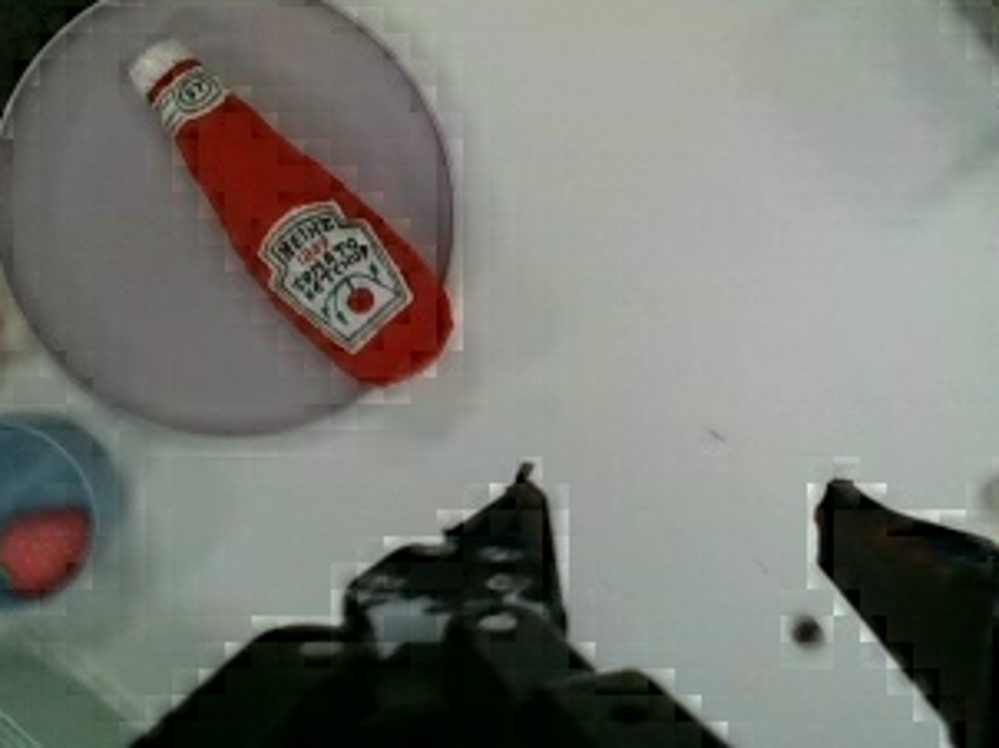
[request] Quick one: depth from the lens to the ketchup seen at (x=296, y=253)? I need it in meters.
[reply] 0.495 meters.
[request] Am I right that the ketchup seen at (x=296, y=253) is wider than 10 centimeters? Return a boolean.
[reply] False
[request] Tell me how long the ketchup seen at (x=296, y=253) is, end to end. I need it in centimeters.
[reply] 21.5 centimeters.
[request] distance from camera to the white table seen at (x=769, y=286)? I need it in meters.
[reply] 0.565 meters.
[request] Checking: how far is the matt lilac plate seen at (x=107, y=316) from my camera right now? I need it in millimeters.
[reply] 541 millimeters.
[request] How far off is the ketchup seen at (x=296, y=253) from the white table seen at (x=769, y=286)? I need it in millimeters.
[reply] 259 millimeters.
